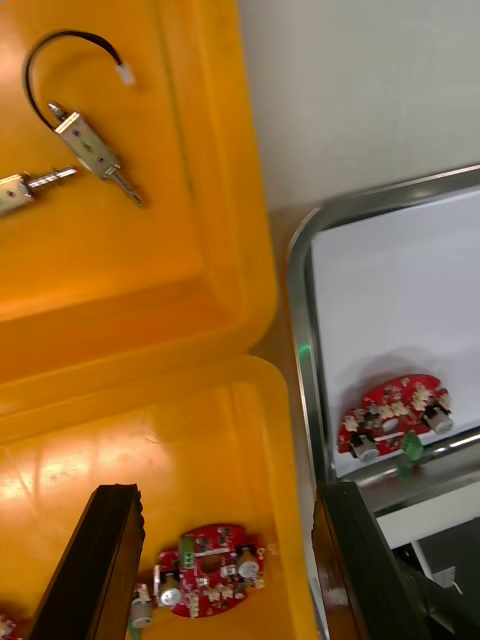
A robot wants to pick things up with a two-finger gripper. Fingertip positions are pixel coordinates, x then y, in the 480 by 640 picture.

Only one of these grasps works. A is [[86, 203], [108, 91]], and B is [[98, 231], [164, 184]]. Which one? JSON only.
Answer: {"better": "A", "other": "blocked"}

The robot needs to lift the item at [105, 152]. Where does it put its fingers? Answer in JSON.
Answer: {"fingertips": [[78, 174], [116, 131]]}

